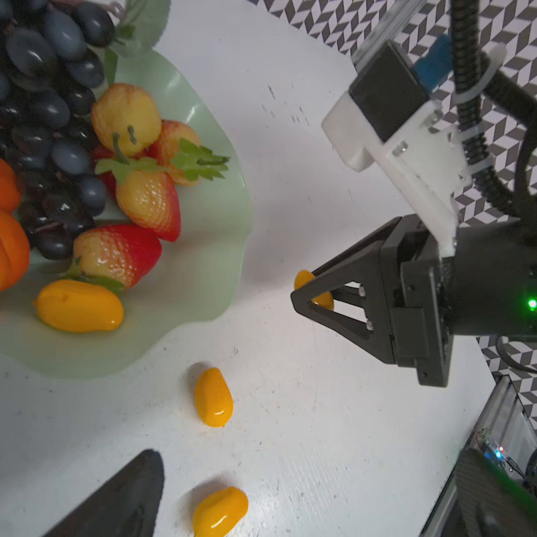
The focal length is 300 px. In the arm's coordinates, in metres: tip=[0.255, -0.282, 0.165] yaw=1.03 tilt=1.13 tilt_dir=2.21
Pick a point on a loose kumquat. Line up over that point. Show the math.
Loose kumquat: at (219, 511)
Spot straight below the gripper: (154, 463)
Error right in the picture ≈ 0.044 m
Error up in the picture ≈ -0.025 m
Picture right, in the arm's axes = (cos(yaw), sin(yaw)) = (cos(1.03), sin(1.03)) = (0.515, 0.857)
Picture up, in the arm's axes = (-sin(yaw), cos(yaw)) = (-0.857, 0.515)
Move = error right × picture right + error up × picture up = 0.044 × (0.515, 0.857) + (-0.025) × (-0.857, 0.515) = (0.044, 0.025) m
Goal = tip + move = (0.255, -0.282) + (0.044, 0.025) = (0.299, -0.257) m
Length of the move = √(0.044² + 0.025²) = 0.051 m
Lined up already (within 0.02 m)? 0.051 ≥ 0.02, so no
